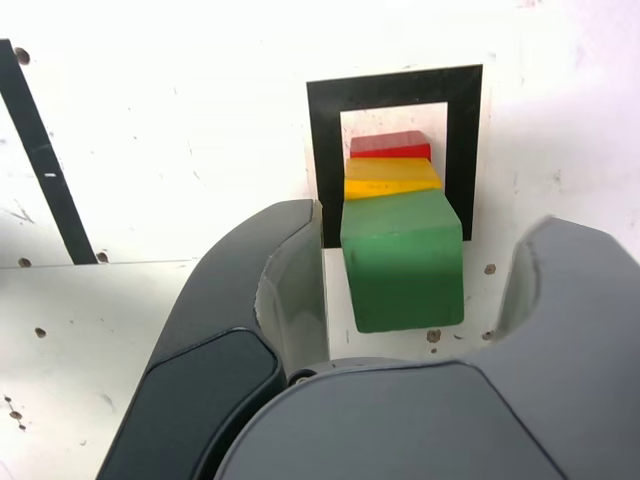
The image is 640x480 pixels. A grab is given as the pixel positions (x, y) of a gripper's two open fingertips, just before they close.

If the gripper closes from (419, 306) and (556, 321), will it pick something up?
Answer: No

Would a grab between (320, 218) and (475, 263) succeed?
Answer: Yes

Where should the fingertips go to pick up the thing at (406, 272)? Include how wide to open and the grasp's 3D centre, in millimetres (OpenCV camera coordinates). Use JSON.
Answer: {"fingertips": [[319, 239], [474, 229]], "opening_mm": 66, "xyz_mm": [34, -3, 168]}

